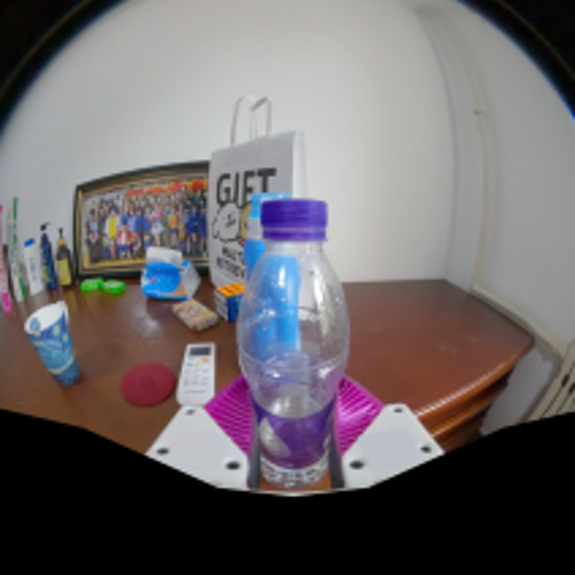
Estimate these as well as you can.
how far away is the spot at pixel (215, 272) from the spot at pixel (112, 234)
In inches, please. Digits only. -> 16.2
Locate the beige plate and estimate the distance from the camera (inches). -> Not in view
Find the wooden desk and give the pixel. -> (424, 337)
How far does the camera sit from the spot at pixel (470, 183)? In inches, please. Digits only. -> 28.8
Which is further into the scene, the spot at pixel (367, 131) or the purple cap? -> spot at pixel (367, 131)
